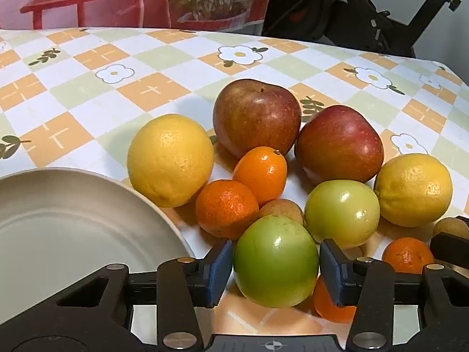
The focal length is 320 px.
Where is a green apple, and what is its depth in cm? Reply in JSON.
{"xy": [274, 254], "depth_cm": 14.1}
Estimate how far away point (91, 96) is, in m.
0.271
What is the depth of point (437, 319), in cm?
6.4
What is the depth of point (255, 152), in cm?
20.7
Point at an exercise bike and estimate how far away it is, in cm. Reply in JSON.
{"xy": [305, 10], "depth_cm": 123.7}
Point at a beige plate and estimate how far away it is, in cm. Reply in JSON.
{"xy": [31, 233], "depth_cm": 15.7}
